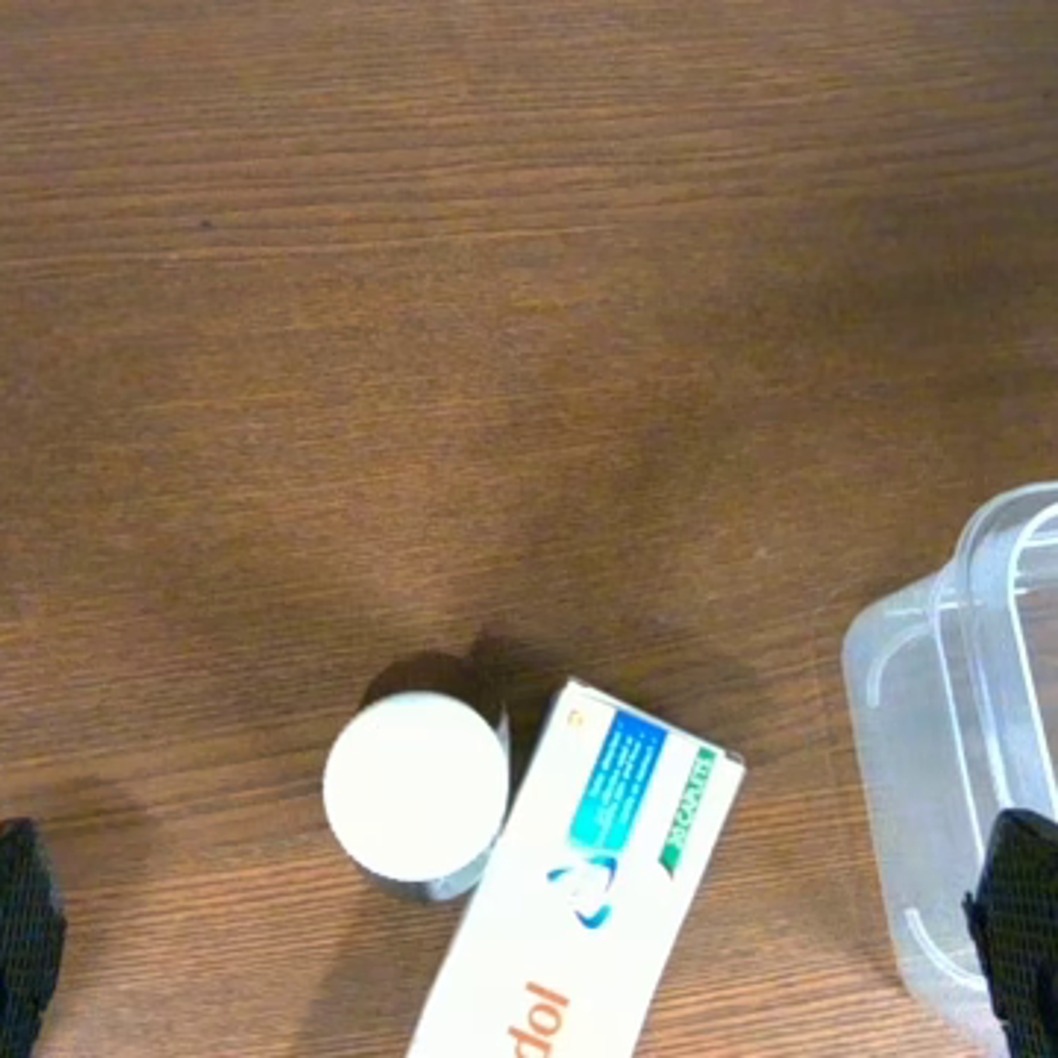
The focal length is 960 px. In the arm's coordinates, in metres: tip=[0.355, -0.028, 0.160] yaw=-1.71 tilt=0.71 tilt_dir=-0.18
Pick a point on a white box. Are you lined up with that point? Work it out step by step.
White box: pixel (545, 983)
Going straight down, the gripper lands at: (504, 835)
Error right in the picture: about 0.011 m
Error up in the picture: about -0.037 m
Picture right, in the arm's axes = (cos(yaw), sin(yaw)) = (cos(-1.71), sin(-1.71)) = (-0.139, -0.990)
Picture up, in the arm's axes = (-sin(yaw), cos(yaw)) = (0.990, -0.139)
Move = error right * picture right + error up * picture up = 0.011 * (-0.139, -0.990) + (-0.037) * (0.990, -0.139) = (-0.038, -0.006) m
Target = tip + move = (0.355, -0.028) + (-0.038, -0.006) = (0.317, -0.034) m
Distance to move = sqrt((-0.038)^2 + (-0.006)^2) = 0.038 m
Lined up (within 0.02 m)? 0.038 >= 0.02, so no
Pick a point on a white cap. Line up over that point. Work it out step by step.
White cap: pixel (415, 783)
Going straight down, the gripper lands at: (504, 835)
Error right in the picture: about -0.014 m
Error up in the picture: about 0.008 m
Picture right, in the arm's axes = (cos(yaw), sin(yaw)) = (cos(-1.71), sin(-1.71)) = (-0.139, -0.990)
Picture up, in the arm's axes = (-sin(yaw), cos(yaw)) = (0.990, -0.139)
Move = error right * picture right + error up * picture up = -0.014 * (-0.139, -0.990) + 0.008 * (0.990, -0.139) = (0.010, 0.013) m
Target = tip + move = (0.355, -0.028) + (0.010, 0.013) = (0.365, -0.015) m
Distance to move = sqrt(0.010^2 + 0.013^2) = 0.016 m
Lined up before moving (within 0.02 m)? 0.016 < 0.02, so yes
